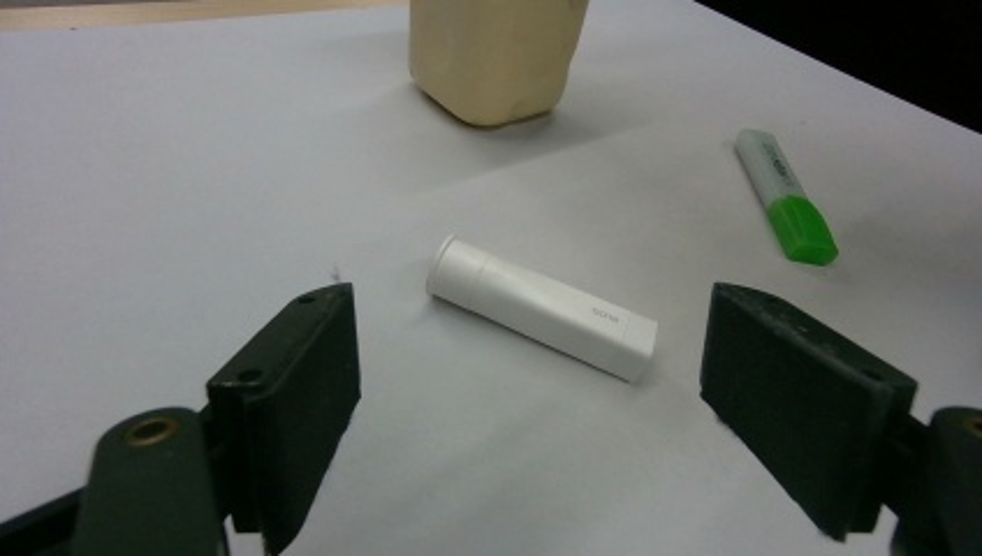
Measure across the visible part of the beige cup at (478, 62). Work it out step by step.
True size ~ 9.8 cm
Edges: (411, 62), (570, 62)
Size in pixels = 570 - 411 = 159 px
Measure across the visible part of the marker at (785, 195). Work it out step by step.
True size ~ 2.4 cm
Edges: (764, 207), (801, 188)
Size in pixels = sqrt((801 - 764)**2 + (207 - 188)**2) = 42 px
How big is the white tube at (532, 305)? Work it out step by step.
True size ~ 8.8 cm
Edges: (433, 264), (651, 355)
Size in pixels = sqrt((651 - 433)**2 + (355 - 264)**2) = 236 px
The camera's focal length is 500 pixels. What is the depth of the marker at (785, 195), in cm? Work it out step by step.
Distance = focal length * true size / size in pixels = 500 * 2.4 / 42 = 28.6 cm
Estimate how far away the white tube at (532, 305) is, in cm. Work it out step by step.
Distance = focal length * true size / size in pixels = 500 * 8.8 / 236 = 18.6 cm
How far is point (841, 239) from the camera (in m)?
0.290
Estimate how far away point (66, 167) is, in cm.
23.1
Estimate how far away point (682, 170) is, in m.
0.316
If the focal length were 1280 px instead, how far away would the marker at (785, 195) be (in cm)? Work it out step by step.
Distance = focal length * true size / size in pixels = 1280 * 2.4 / 42 = 73.1 cm
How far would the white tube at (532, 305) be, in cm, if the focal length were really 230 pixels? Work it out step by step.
Distance = focal length * true size / size in pixels = 230 * 8.8 / 236 = 8.6 cm
